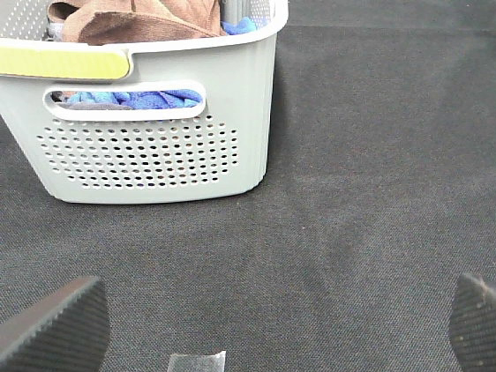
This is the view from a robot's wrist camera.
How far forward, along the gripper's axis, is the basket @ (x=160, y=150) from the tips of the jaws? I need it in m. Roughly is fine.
0.28
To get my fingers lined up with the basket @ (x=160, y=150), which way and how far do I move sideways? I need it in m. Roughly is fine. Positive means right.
-0.10
